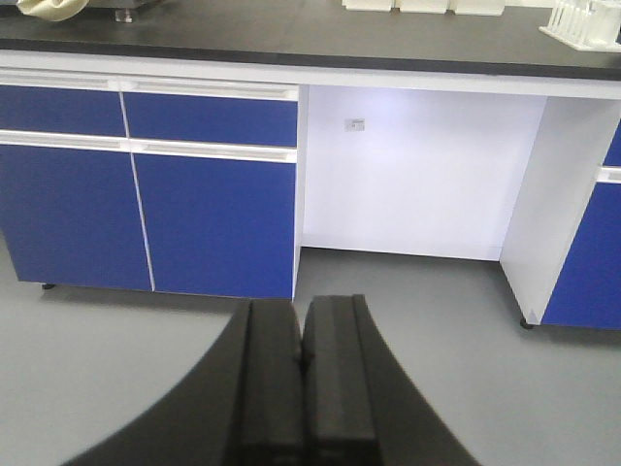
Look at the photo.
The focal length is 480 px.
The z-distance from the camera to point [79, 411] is 42 in.
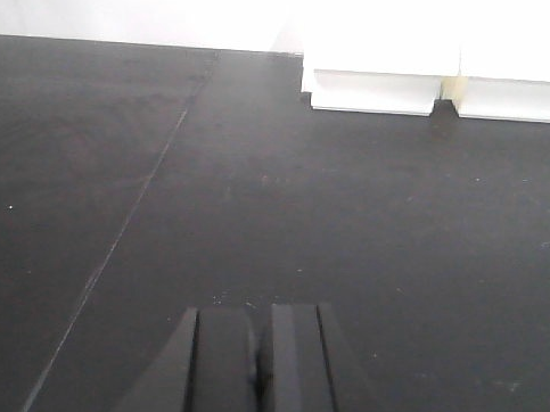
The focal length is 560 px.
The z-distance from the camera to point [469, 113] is 24 in.
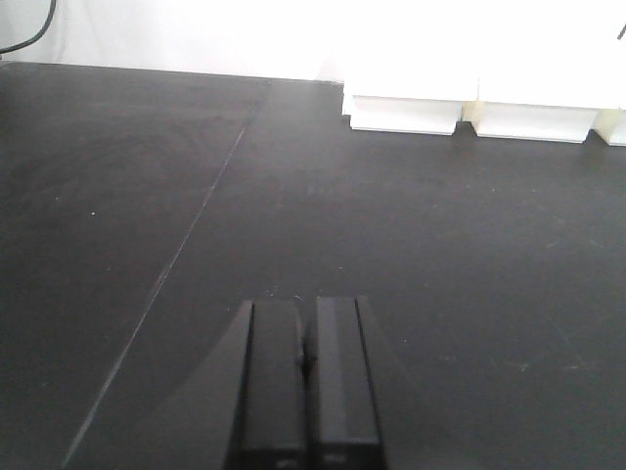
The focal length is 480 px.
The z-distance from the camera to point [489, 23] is 28 in.
